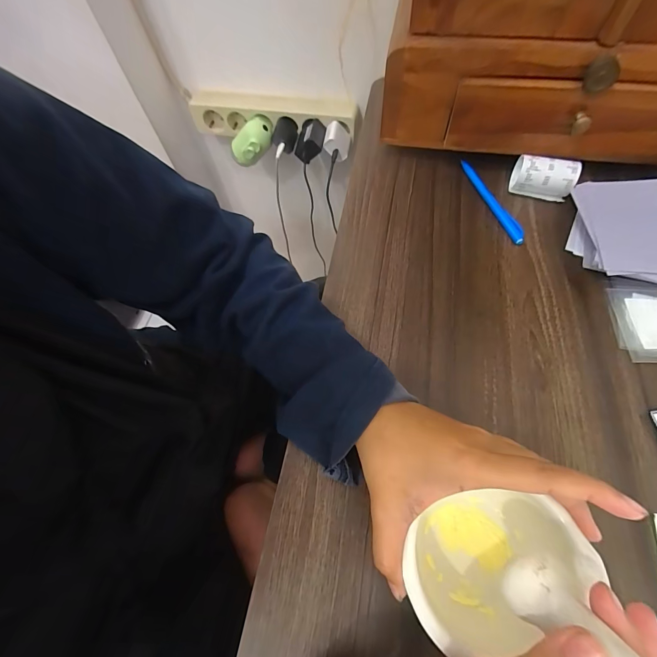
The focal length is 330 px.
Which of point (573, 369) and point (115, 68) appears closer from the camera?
point (573, 369)

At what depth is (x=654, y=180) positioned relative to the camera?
31.9 centimetres

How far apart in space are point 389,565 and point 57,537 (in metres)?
0.192

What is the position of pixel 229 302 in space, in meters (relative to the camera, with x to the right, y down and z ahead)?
(-0.078, -0.021, 0.257)

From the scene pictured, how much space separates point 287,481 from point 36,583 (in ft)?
0.486

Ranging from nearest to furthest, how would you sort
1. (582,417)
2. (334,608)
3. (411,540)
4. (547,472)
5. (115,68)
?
(547,472)
(411,540)
(334,608)
(582,417)
(115,68)

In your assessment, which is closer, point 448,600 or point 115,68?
point 448,600

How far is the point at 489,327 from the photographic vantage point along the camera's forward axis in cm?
30.3

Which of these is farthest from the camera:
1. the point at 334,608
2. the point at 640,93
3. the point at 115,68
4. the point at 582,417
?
the point at 115,68

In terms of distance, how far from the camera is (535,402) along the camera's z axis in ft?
0.879

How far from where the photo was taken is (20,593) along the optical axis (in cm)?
16.8

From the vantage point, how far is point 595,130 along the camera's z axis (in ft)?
1.071

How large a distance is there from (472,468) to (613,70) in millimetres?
355

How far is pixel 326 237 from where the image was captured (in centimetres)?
80.3

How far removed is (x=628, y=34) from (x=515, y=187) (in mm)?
136

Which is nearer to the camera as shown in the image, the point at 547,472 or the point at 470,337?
the point at 547,472

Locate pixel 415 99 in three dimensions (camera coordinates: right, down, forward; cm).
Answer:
(9.2, -24.2, 34.6)

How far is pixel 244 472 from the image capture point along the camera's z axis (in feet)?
1.353

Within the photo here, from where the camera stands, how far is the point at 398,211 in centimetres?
37.6

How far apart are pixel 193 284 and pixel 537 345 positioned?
0.295 metres

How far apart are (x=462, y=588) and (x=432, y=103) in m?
0.422

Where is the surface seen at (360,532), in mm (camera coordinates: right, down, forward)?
(23, 145, 233)

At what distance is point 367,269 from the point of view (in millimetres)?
339
